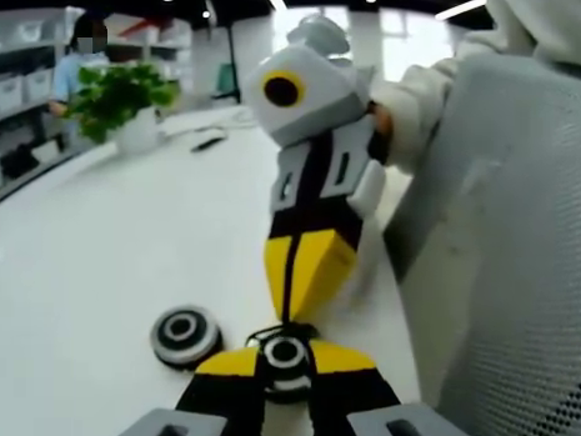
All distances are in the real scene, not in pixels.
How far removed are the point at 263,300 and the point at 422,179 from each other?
0.554 ft

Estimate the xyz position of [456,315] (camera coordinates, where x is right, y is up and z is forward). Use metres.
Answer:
(0.105, -0.060, 0.135)

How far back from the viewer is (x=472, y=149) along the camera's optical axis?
6.27 inches

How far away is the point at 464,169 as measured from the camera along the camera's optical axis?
6.53 inches

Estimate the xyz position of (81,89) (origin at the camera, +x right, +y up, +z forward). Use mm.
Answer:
(-603, 383, 529)

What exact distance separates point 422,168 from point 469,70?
104 millimetres

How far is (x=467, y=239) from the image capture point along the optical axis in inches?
5.81

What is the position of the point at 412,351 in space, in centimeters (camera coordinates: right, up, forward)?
(7.3, -7.8, 13.0)

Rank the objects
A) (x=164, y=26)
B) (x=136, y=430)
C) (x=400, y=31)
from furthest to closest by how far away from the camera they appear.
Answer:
(x=400, y=31), (x=164, y=26), (x=136, y=430)

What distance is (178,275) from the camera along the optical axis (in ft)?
0.667

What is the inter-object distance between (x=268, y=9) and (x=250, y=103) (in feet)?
18.213

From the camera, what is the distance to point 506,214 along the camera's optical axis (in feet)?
0.386

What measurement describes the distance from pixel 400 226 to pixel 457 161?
8.3cm

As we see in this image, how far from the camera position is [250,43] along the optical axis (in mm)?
4372

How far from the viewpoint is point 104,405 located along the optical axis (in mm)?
96

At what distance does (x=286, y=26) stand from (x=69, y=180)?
511.0 cm

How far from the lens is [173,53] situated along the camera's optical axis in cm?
322.5

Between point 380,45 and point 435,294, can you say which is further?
point 380,45

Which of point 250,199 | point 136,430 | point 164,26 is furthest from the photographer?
point 164,26

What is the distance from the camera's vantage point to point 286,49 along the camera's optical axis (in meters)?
0.144

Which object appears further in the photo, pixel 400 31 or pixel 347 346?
pixel 400 31

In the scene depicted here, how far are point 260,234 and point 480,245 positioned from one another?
189 mm
